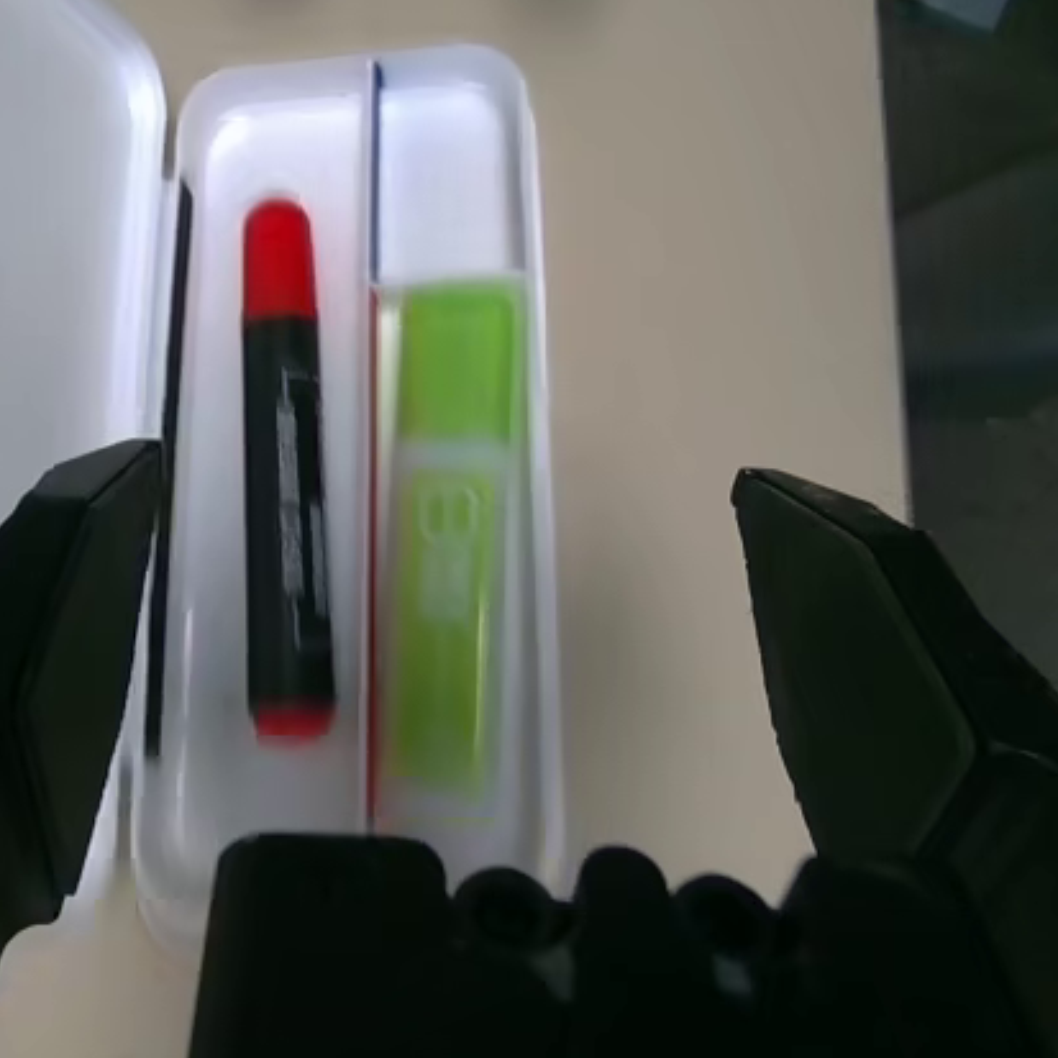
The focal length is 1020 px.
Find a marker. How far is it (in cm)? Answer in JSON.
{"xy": [283, 505], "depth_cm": 21.5}
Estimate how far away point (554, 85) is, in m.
0.249
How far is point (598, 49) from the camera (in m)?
0.249
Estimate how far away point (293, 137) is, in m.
0.252
